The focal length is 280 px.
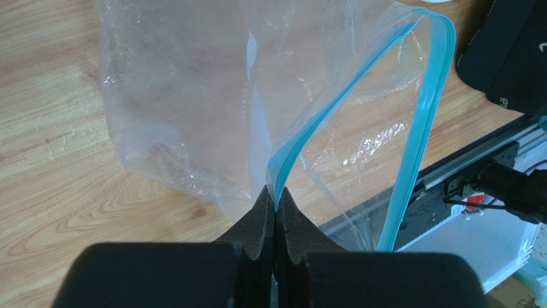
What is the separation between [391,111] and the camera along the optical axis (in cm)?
38.4

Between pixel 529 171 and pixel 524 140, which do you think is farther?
pixel 529 171

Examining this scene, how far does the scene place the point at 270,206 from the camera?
109mm

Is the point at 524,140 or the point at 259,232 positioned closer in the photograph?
the point at 259,232

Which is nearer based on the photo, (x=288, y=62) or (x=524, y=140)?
(x=288, y=62)

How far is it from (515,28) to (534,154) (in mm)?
390

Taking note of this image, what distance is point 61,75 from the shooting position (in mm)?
220

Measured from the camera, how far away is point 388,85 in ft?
1.188

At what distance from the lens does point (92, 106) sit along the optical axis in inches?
9.36

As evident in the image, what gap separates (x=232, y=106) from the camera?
11.41 inches

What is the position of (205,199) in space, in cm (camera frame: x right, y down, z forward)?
(-8.4, 4.9, 32.0)

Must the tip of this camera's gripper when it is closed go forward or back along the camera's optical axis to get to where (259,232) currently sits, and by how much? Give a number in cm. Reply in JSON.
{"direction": "back", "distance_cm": 6.5}

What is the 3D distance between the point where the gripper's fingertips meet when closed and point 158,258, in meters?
0.118

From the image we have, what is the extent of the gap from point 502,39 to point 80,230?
1.852 ft

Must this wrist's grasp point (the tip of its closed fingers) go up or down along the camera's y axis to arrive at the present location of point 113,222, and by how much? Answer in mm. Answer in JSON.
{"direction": "down", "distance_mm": 51}

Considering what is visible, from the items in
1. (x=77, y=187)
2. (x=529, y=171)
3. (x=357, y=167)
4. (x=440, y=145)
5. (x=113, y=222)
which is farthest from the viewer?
(x=529, y=171)

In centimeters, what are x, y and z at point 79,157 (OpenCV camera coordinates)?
(-18.0, 0.1, 24.9)

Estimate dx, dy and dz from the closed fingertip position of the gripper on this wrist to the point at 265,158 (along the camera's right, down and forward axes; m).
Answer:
(-0.013, -0.017, 0.173)

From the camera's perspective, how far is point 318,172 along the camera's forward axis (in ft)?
1.231

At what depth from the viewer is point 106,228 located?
0.935 feet

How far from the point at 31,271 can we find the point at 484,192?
691 mm

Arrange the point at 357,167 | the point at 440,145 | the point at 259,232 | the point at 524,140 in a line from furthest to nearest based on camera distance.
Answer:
the point at 524,140
the point at 440,145
the point at 357,167
the point at 259,232

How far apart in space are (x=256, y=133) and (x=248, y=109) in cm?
2.9

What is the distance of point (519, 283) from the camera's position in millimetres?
2723

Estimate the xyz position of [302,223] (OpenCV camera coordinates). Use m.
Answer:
(0.008, 0.022, 0.093)

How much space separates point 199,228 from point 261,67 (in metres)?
0.201

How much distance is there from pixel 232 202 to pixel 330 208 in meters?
0.157
